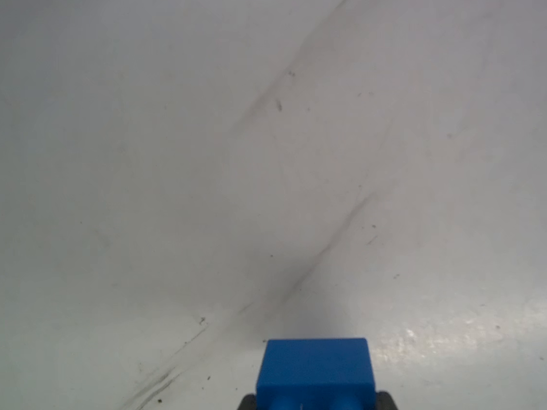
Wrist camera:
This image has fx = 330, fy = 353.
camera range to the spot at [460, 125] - 9.6 cm
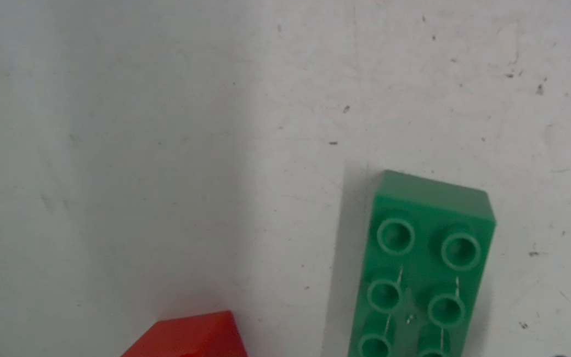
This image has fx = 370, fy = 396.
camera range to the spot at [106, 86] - 12.2 cm
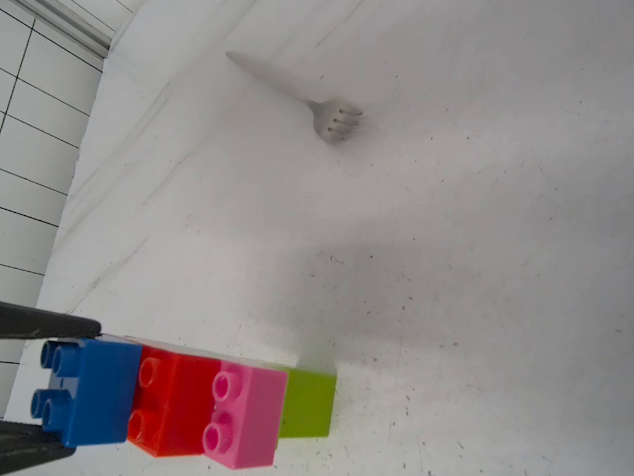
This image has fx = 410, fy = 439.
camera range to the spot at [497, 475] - 16.5 cm
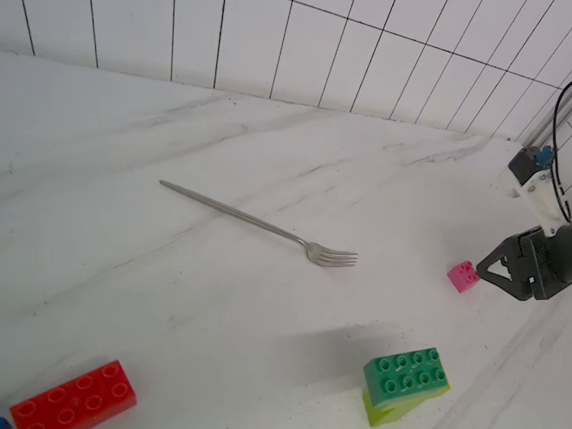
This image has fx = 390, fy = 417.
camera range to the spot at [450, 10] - 57.8 cm
